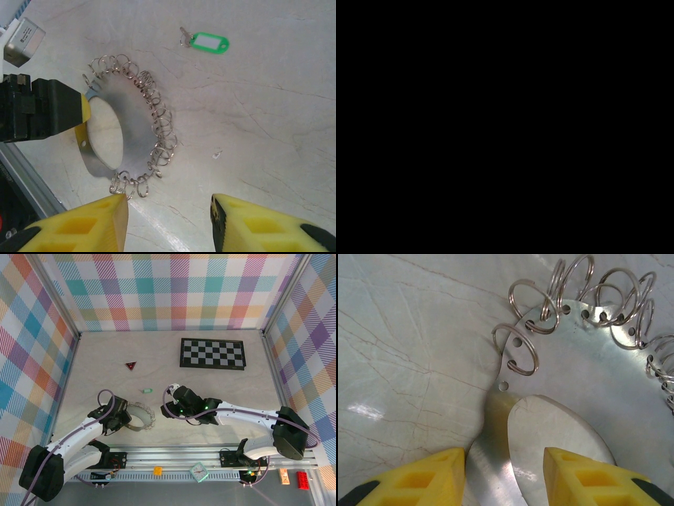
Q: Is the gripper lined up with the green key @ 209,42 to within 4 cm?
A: No
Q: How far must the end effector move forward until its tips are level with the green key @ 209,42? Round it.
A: Around 20 cm
